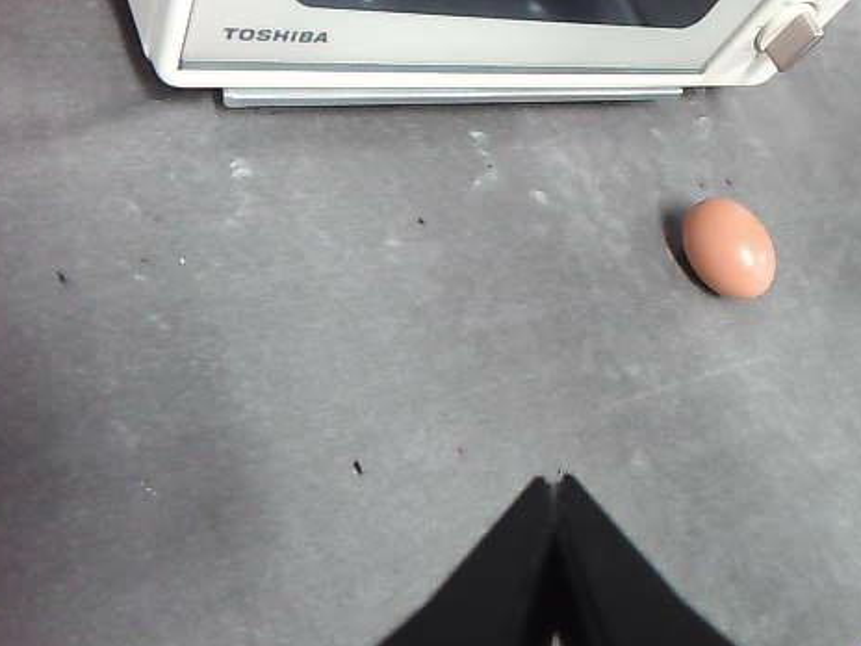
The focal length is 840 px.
Operator: What's the z-distance of the egg from the camera? Round it. Use a full sentence.
Robot: The egg is at a depth of 45 cm.
Operator: to reach the egg do the jaws go right? (Y/N)
Robot: Y
